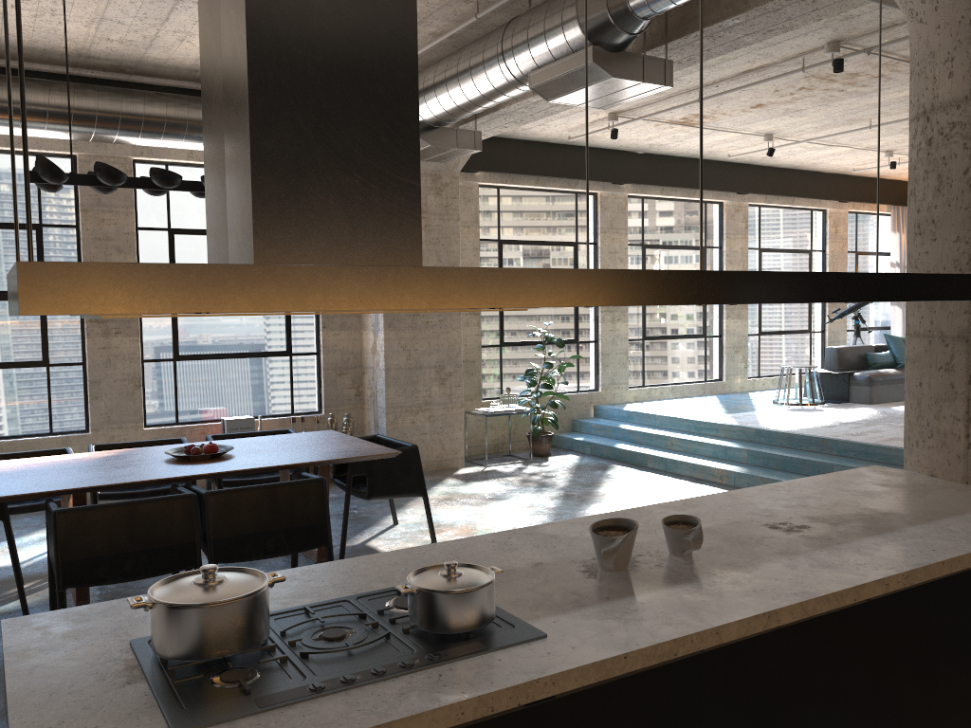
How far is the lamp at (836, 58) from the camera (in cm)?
633.9
